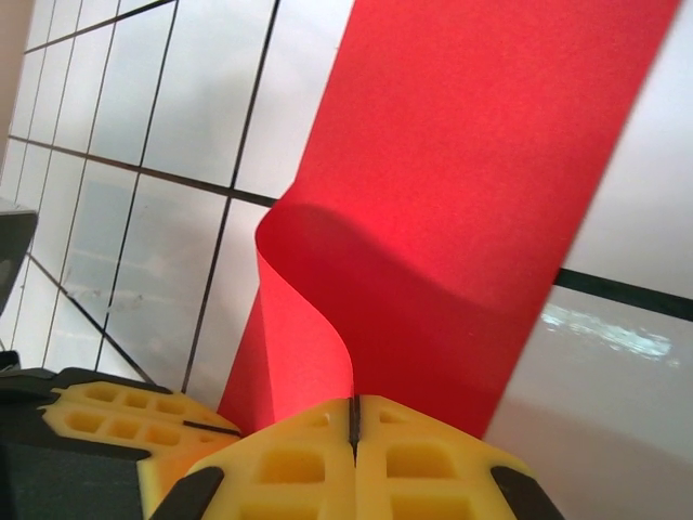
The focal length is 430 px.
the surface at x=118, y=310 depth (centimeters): 24.5
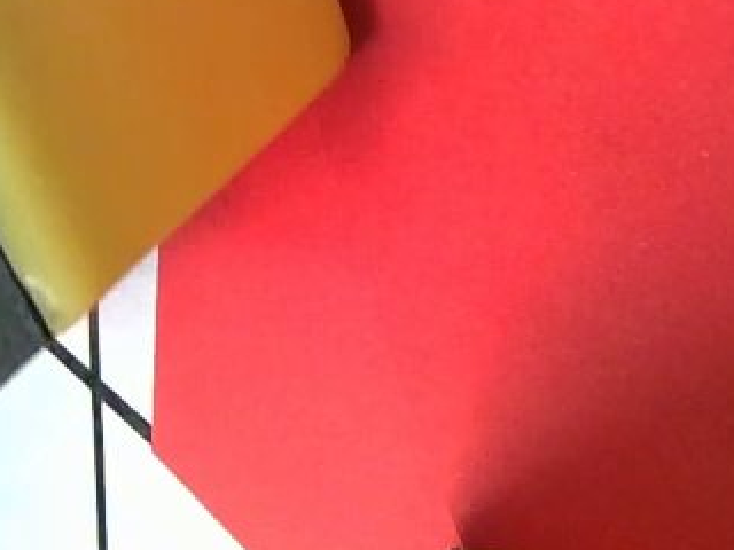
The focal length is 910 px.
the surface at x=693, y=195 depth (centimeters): 6.7
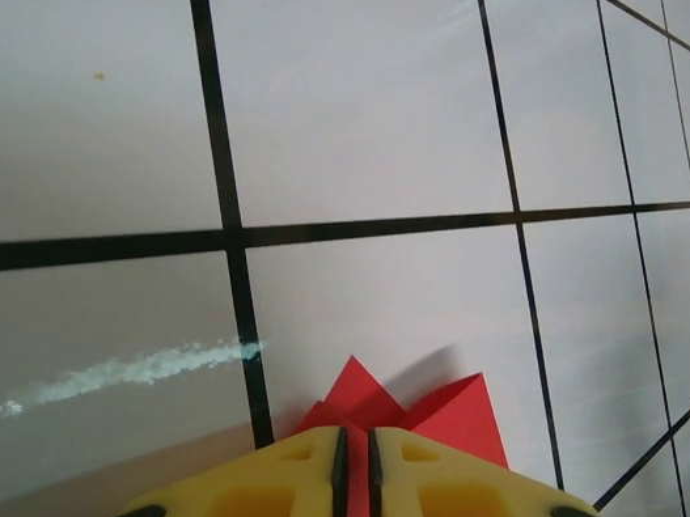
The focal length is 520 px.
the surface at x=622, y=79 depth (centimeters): 23.9
